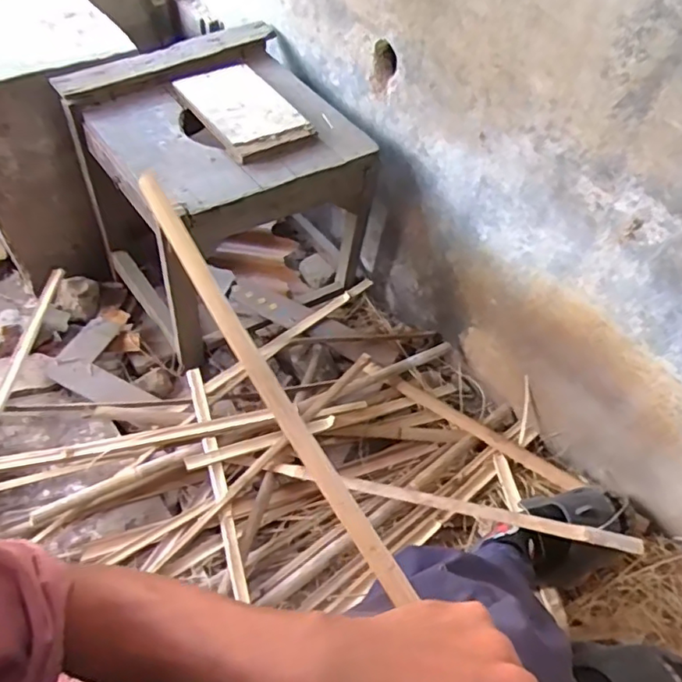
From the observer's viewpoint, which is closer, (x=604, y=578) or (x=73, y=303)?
(x=604, y=578)

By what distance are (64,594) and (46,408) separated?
0.79m

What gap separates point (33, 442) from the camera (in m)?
1.08

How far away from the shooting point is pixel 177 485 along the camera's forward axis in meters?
1.02

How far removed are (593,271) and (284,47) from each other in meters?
0.81

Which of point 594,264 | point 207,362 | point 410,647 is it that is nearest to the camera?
point 410,647

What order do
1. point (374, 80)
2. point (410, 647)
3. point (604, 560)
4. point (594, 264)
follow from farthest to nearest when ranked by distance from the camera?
point (374, 80) → point (604, 560) → point (594, 264) → point (410, 647)

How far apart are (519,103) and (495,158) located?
0.10m

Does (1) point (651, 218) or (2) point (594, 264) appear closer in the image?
(1) point (651, 218)

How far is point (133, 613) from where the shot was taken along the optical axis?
36.4cm

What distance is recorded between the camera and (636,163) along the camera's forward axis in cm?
73.9

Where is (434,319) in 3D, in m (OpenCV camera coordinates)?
(0.202, -0.046, 1.254)

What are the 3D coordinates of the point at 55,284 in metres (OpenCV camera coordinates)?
(-0.619, -0.123, 1.258)

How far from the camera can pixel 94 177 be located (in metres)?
1.13

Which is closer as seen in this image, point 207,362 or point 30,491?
point 30,491

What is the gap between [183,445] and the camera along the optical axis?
3.344ft

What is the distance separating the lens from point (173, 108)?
1.04 meters

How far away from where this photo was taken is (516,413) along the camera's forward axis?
1.15m

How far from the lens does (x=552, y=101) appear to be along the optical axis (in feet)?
2.62

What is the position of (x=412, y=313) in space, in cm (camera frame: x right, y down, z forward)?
(16.2, -6.3, 131.2)

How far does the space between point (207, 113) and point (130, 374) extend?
539 mm

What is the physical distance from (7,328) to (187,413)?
415 mm

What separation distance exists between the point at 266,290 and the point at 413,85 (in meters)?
0.54
